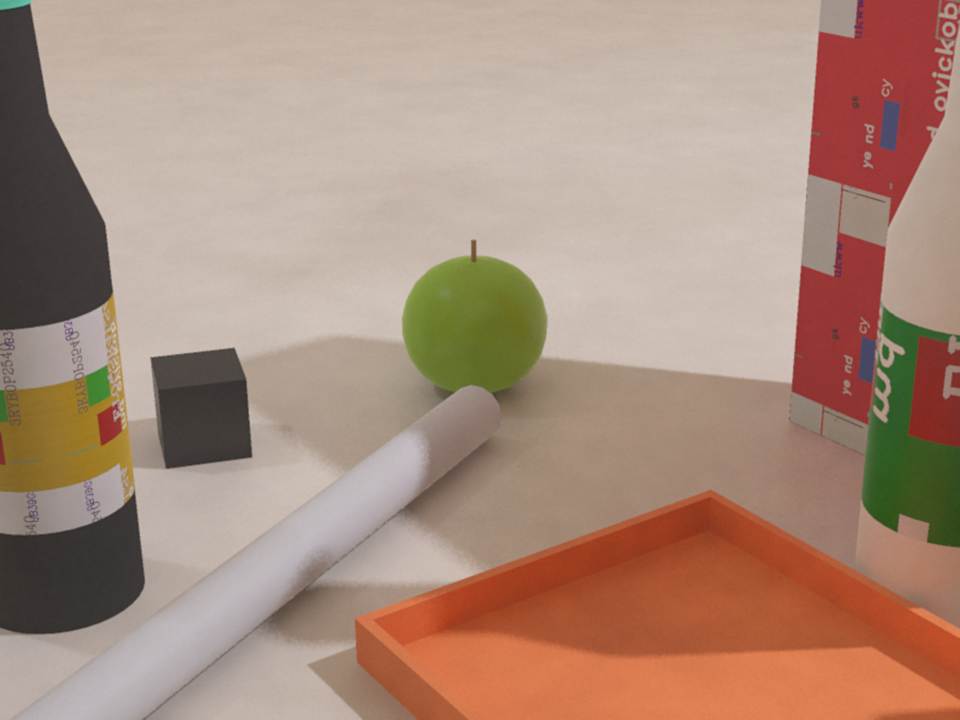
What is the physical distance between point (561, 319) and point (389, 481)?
240 millimetres

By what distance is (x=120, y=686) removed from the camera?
18.36 inches

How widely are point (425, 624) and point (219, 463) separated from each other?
0.556ft

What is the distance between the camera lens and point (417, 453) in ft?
2.004

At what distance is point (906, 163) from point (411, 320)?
0.231m

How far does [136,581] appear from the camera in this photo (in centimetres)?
55.2

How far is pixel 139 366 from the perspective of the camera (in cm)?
75.5

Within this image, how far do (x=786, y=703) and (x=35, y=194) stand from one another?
0.290 m

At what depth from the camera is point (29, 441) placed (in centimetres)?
50.4

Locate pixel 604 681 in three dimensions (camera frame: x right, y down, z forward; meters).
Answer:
(0.041, 0.106, 0.498)

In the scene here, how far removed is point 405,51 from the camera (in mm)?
1472

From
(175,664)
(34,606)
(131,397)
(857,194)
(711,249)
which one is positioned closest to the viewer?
(175,664)

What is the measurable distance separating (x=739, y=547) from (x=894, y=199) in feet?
0.508

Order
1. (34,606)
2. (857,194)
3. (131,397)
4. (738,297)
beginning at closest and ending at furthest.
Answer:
(34,606)
(857,194)
(131,397)
(738,297)

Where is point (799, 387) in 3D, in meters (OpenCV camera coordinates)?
(0.143, 0.012, 0.677)

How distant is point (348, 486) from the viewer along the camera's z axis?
0.579 metres

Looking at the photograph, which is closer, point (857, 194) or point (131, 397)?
point (857, 194)

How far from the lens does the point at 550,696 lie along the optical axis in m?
0.491

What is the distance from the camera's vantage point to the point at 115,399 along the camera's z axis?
523 millimetres

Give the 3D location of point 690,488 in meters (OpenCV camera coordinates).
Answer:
(0.087, 0.053, 0.629)

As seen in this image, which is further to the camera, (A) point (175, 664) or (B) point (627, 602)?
(B) point (627, 602)

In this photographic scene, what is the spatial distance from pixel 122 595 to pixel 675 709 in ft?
0.663
